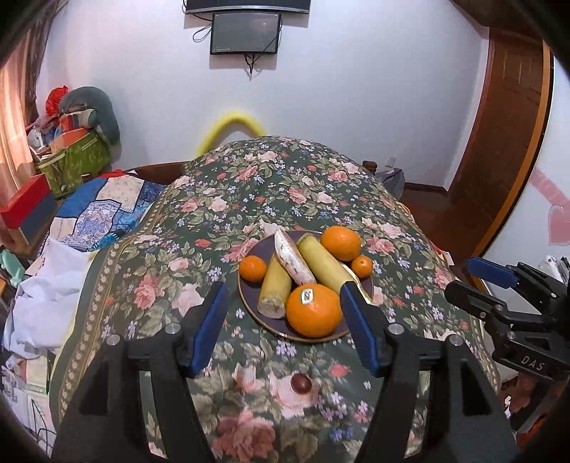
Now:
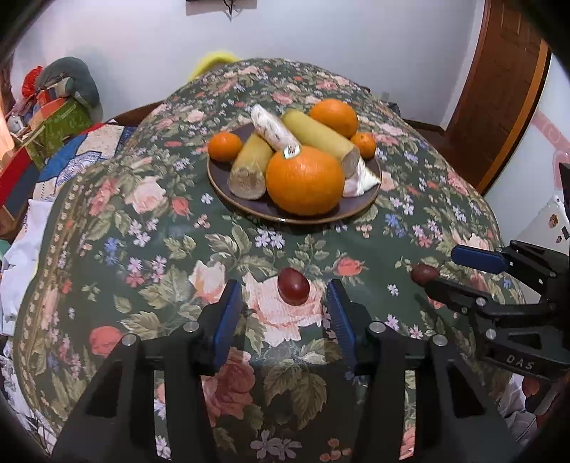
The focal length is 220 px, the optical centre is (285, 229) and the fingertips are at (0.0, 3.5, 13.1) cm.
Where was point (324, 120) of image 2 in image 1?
[333, 249]
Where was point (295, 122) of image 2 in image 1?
[310, 253]
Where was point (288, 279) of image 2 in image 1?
[298, 381]
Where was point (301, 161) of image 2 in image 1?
[313, 307]
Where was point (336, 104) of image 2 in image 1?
[345, 231]
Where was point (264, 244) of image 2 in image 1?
[282, 352]
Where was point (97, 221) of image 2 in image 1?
[148, 318]
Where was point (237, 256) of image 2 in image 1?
[263, 361]
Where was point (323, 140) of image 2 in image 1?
[330, 273]
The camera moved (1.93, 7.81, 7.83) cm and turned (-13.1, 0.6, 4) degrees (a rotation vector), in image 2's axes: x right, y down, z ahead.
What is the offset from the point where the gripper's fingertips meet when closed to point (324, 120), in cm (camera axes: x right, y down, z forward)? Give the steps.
Same point in image 1: (333, 249)
Lens distortion: too large to triangulate
Depth by eye: about 22.9 cm
Right of the camera: about 4.4 cm
Down from the camera: about -12.6 cm
From the fingertips = (right, down, depth) - fingertips = (4.4, -12.6, 22.9) - (0.0, 3.5, 13.1) = (4.4, -16.1, 9.8) cm
Between the fingers? no
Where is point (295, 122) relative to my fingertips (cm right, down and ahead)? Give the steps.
Same point in image 1: (310, 253)
Lens distortion: too large to triangulate
Depth by eye: about 22.4 cm
Right of the camera: about 1.1 cm
Down from the camera: about -11.9 cm
From the fingertips = (right, down, depth) - fingertips = (1.1, -11.9, 22.4) - (0.0, 3.5, 13.1) = (1.1, -15.4, 9.3) cm
Between the fingers? no
